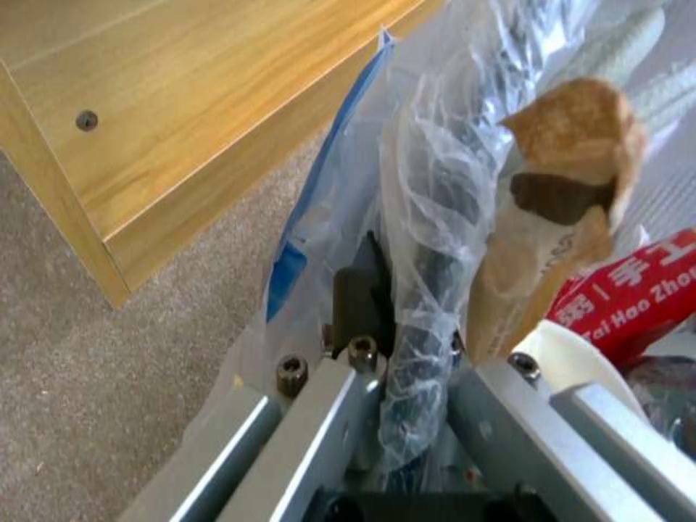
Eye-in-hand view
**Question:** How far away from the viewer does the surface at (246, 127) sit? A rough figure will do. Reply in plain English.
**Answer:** Looks like 31 cm.

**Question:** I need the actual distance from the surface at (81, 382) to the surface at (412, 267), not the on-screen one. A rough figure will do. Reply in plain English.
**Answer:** Roughly 32 cm.

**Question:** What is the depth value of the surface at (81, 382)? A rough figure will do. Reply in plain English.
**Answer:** It's 30 cm away.

